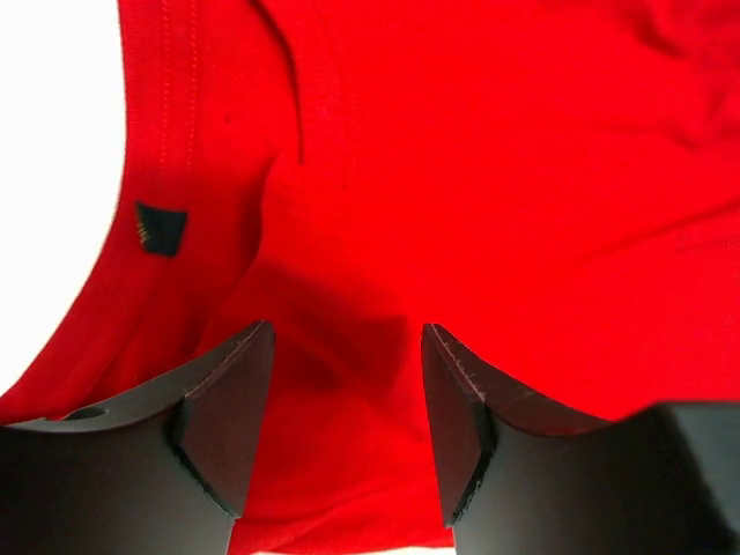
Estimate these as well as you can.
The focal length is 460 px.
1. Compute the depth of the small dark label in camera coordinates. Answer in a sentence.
Along the camera's viewing axis, the small dark label is 15.5 cm out.
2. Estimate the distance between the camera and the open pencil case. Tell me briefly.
This photo doesn't show any open pencil case.
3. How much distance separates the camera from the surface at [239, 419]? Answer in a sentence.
The distance between the camera and the surface at [239, 419] comes out to 10.9 cm.
